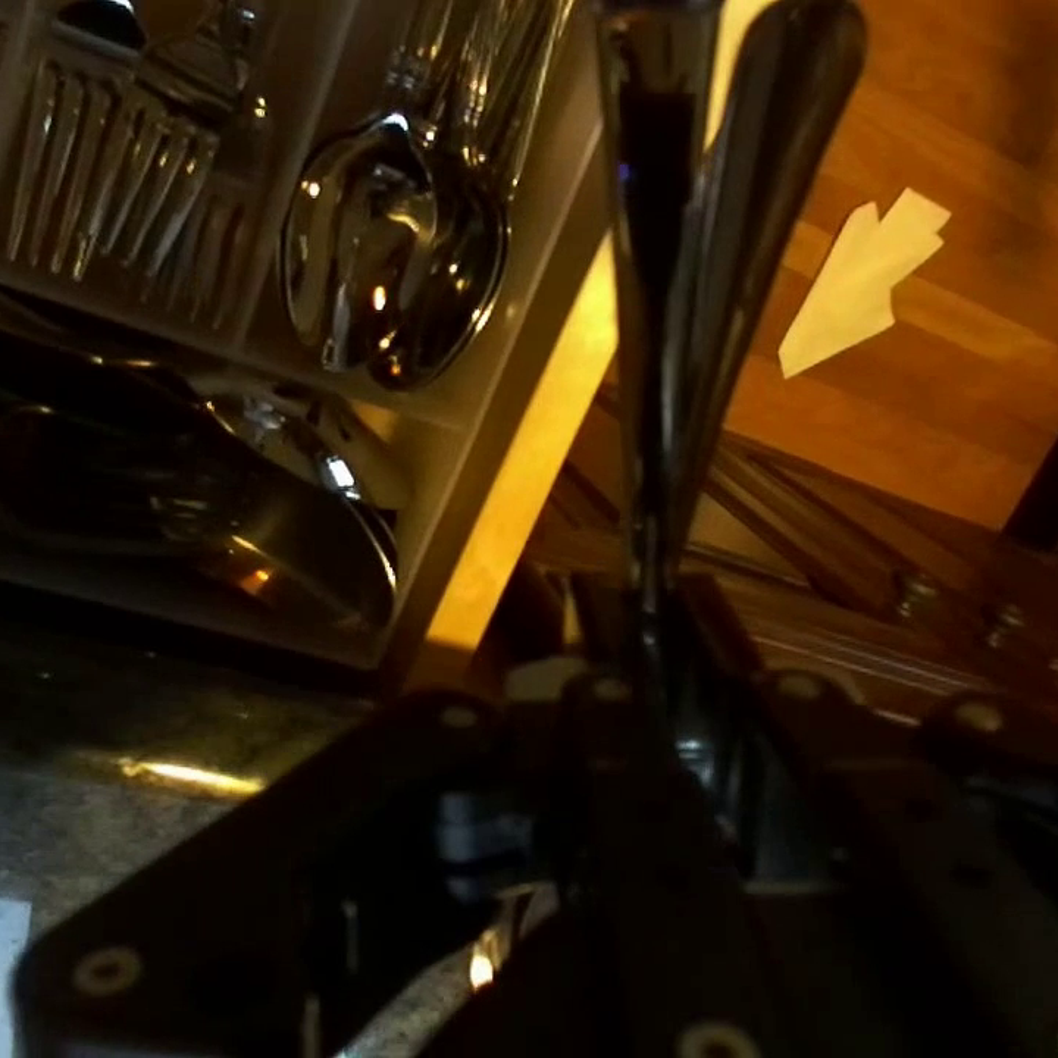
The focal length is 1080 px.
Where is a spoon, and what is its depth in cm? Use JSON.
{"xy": [363, 210], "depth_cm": 29.5}
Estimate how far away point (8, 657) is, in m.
0.211
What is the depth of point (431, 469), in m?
0.318
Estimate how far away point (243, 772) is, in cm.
22.1
